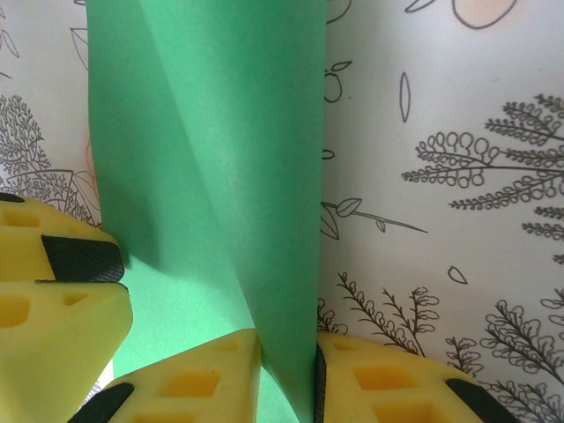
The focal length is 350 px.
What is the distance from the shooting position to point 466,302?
0.224ft

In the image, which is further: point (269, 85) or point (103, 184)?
point (103, 184)

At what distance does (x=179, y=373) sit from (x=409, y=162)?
6.1 cm

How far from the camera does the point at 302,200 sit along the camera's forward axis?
71 millimetres

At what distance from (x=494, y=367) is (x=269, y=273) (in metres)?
0.050

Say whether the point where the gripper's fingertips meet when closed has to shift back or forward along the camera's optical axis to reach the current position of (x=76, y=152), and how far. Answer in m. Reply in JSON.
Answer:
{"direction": "forward", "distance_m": 0.022}

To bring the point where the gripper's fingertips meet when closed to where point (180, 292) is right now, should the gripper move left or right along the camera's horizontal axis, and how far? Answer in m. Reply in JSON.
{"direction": "left", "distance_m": 0.034}

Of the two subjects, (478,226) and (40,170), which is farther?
(40,170)

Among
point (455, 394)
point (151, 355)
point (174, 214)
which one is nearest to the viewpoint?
point (455, 394)

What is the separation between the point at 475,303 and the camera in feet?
0.222

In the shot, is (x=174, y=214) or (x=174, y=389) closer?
(x=174, y=389)

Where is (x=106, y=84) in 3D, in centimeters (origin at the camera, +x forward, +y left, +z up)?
(9.8, 5.2, 3.7)

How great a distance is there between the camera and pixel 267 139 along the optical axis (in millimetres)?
68

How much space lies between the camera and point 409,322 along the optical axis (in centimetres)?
7.6

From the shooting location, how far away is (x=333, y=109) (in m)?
0.070

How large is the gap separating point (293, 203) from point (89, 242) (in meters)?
0.074

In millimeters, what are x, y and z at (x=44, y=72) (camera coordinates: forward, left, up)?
(111, 79, 45)

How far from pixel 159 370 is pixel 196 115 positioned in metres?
0.054

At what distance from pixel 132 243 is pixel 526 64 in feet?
0.368

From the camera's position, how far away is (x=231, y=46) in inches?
2.60

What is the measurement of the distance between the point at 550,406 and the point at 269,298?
5.9 centimetres

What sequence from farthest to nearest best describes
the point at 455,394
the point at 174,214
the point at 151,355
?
the point at 151,355
the point at 174,214
the point at 455,394

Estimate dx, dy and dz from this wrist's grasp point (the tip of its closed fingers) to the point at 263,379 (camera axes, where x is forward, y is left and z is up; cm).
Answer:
(0.6, 0.7, -1.3)

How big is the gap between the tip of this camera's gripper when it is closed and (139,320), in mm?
63

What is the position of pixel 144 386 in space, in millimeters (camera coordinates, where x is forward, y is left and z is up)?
(61, 25, -32)

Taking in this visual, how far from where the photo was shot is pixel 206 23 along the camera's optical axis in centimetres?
6.8

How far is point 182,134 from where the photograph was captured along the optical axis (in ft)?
0.292
